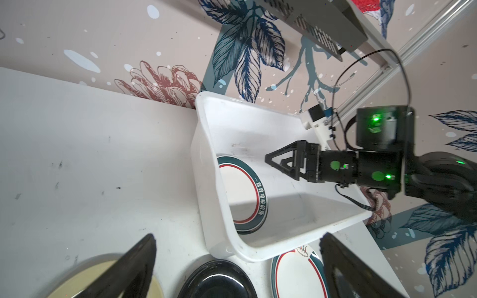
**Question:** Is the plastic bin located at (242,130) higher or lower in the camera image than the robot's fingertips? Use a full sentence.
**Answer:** In the camera image, the plastic bin located at (242,130) appears higher than the robot's fingertips.

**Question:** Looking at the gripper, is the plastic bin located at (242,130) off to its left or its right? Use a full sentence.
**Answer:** To reach the plastic bin located at (242,130), the hand has to go right.

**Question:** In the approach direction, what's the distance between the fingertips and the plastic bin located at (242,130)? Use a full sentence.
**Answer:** Along the tool axis, the plastic bin located at (242,130) sits beyond the tool tip by 0.392m.

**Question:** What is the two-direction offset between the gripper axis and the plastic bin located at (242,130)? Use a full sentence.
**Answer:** Aligning the claw with the plastic bin located at (242,130) in the end effector's frame takes 0.021m to the right and 0.095m down.

